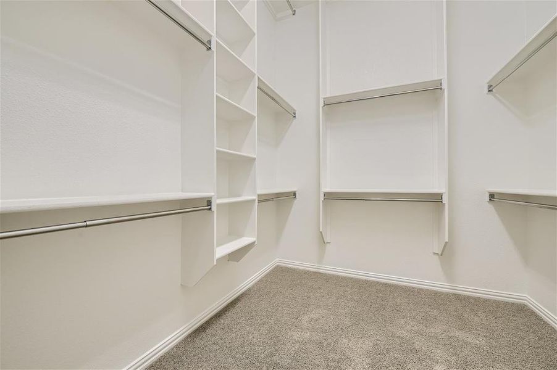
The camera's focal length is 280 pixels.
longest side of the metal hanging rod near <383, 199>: 1.17 metres
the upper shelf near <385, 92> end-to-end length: 1.24 metres
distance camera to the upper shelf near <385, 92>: 2.85 metres
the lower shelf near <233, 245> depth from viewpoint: 2.23 metres
